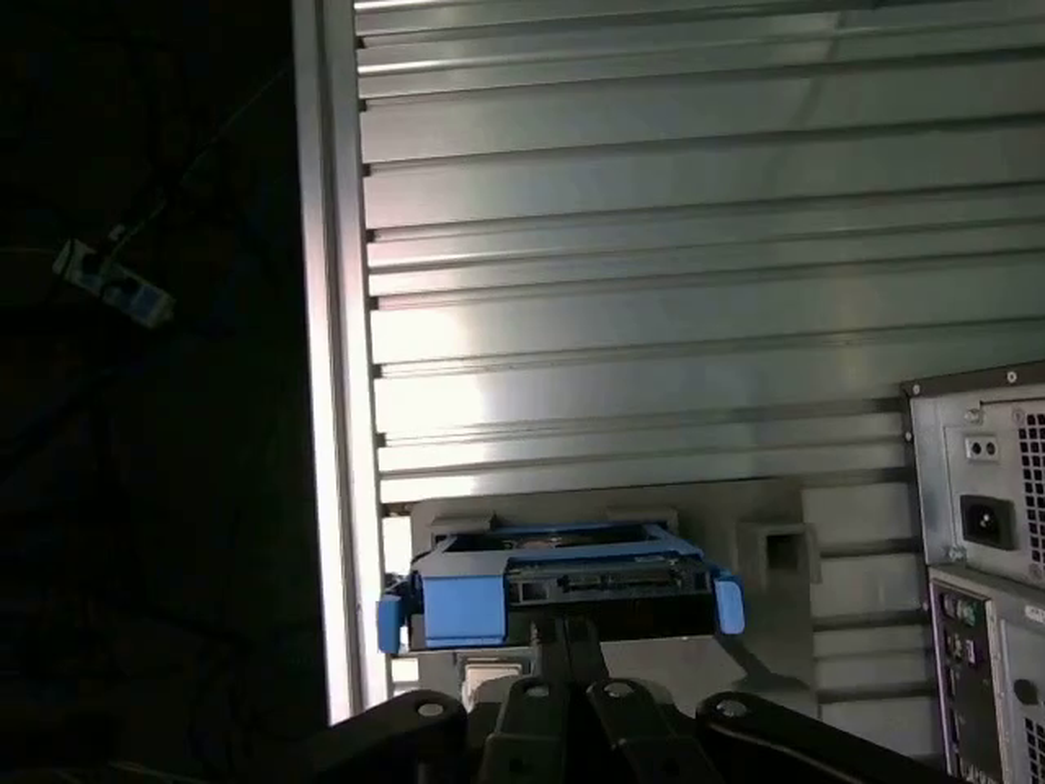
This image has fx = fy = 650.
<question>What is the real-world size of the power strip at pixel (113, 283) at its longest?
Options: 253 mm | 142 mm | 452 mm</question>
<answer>253 mm</answer>
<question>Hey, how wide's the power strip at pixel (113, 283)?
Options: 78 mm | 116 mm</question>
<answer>78 mm</answer>
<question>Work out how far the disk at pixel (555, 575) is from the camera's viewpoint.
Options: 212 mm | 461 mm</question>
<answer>212 mm</answer>
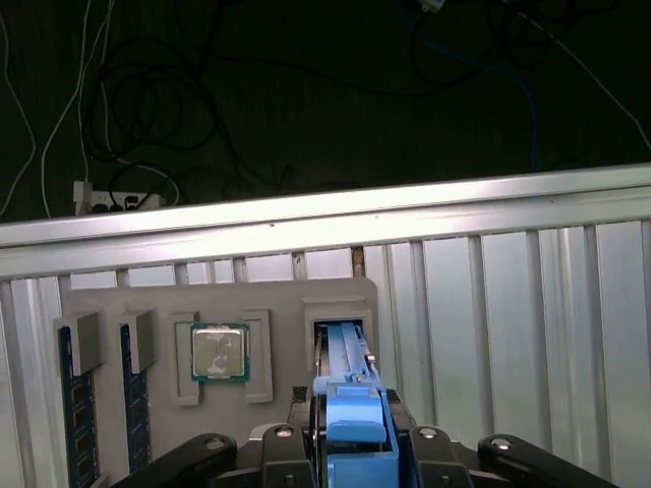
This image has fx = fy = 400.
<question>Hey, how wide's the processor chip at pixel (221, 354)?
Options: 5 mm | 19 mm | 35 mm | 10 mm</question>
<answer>35 mm</answer>
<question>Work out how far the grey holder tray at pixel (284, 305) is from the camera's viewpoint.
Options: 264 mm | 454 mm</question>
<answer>264 mm</answer>
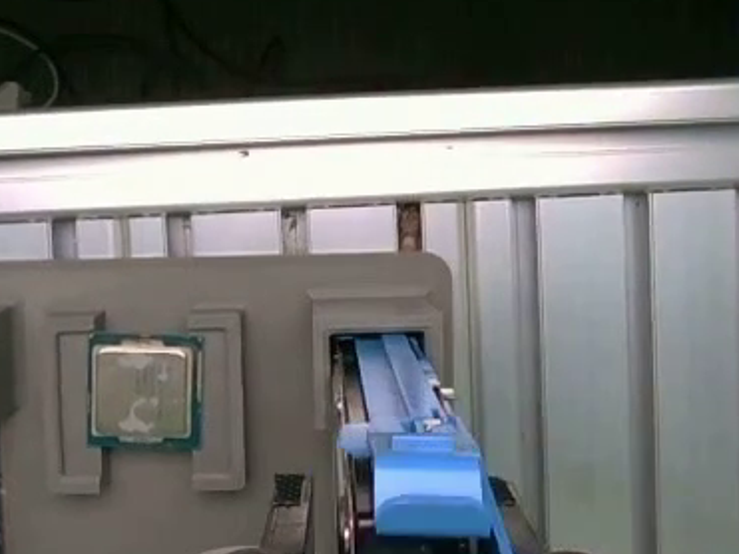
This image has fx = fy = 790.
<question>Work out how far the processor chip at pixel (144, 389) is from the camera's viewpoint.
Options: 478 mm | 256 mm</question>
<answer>256 mm</answer>
